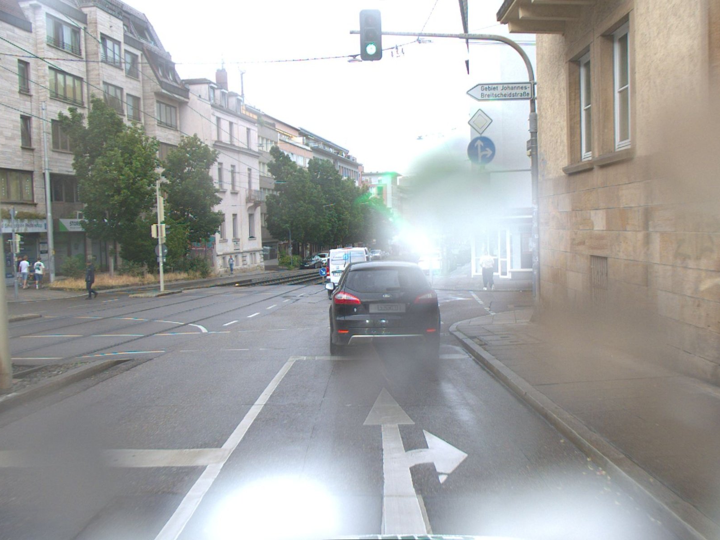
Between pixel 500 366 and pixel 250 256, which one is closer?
pixel 500 366

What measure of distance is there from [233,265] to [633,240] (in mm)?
57047

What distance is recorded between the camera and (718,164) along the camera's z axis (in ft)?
24.3

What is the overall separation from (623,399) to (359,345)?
4.70 m

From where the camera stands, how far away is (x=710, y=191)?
25.0 ft

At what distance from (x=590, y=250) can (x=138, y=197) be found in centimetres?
3654

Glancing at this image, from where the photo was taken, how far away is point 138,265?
5025cm

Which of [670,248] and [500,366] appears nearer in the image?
[670,248]

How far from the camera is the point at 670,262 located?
869 centimetres

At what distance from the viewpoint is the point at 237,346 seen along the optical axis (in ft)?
44.1

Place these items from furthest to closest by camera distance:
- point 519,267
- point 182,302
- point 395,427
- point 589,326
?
point 519,267, point 182,302, point 589,326, point 395,427

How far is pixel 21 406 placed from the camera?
8.00 metres

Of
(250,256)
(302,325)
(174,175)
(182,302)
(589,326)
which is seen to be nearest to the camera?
(589,326)

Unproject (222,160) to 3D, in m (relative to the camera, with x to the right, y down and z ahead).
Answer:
(-12.19, -9.22, 64.74)

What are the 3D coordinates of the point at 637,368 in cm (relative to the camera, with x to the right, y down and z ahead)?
(335, 114, 870)

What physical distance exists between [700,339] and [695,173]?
176cm

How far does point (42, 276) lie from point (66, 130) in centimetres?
914

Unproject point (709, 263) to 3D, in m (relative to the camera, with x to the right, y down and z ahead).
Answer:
(3.74, -0.07, 7.68)

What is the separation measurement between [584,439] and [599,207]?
612 centimetres

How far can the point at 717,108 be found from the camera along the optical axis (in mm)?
7491

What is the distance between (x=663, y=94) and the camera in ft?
28.6

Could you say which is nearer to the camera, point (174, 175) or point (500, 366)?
point (500, 366)

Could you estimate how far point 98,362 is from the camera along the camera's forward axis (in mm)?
11908
